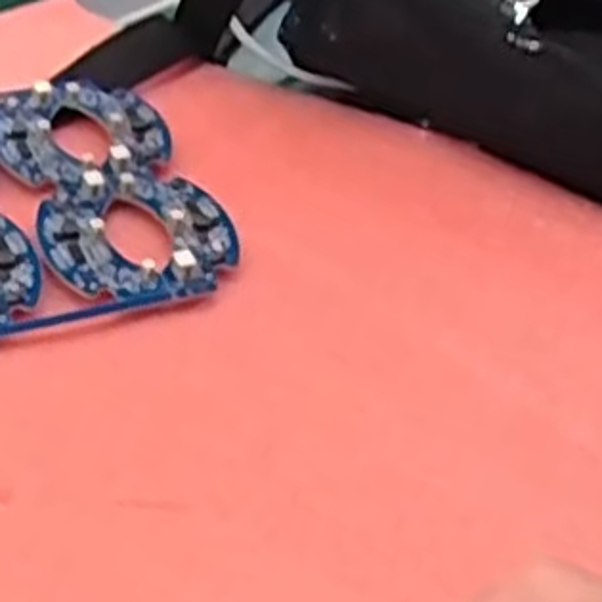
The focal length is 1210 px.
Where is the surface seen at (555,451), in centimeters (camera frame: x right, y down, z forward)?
(7.5, 4.5, 37.0)

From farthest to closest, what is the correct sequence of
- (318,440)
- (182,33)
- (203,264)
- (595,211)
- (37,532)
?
1. (182,33)
2. (595,211)
3. (203,264)
4. (318,440)
5. (37,532)

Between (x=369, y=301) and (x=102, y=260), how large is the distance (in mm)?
90

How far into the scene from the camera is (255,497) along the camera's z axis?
13.41 inches

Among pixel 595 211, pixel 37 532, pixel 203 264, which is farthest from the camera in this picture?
pixel 595 211

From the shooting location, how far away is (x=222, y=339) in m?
0.385

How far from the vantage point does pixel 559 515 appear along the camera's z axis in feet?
1.151

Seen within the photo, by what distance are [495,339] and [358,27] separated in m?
0.153

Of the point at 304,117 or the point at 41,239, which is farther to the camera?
the point at 304,117

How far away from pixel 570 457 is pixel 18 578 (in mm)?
166

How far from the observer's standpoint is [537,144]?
457 millimetres

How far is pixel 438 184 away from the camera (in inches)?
18.35

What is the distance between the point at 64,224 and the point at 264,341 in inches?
3.29

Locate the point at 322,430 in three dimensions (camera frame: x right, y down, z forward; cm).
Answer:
(0.6, 3.9, 36.4)

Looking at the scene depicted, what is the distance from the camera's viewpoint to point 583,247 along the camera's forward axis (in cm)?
43.7

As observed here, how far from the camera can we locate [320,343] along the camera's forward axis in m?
0.393

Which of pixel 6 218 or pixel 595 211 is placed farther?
pixel 595 211

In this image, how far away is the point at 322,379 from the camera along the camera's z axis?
0.380m

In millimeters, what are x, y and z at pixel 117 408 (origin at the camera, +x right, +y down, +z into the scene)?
(-54, 32, 357)

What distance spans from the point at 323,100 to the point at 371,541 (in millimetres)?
226

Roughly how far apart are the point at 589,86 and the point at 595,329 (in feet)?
0.316

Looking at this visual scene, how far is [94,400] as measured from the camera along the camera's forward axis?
14.11 inches

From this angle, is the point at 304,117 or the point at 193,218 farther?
the point at 304,117
